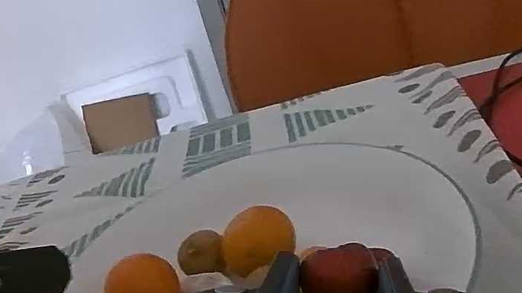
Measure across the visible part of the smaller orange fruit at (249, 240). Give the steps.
Real span ≈ 3.8 cm
Edges: (223, 255), (290, 219)
Span in pixels = √((290 − 223)² + (255 − 219)²) = 76 px
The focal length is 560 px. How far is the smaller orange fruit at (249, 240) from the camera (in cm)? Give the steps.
Distance from the camera = focal length × real span / span in pixels = 560 × 3.8 / 76 = 28.0 cm
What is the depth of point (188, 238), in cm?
28.2
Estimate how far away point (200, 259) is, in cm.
26.9
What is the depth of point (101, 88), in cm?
165.7
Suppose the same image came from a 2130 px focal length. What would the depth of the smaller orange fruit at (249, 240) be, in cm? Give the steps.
Distance from the camera = focal length × real span / span in pixels = 2130 × 3.8 / 76 = 106.5 cm
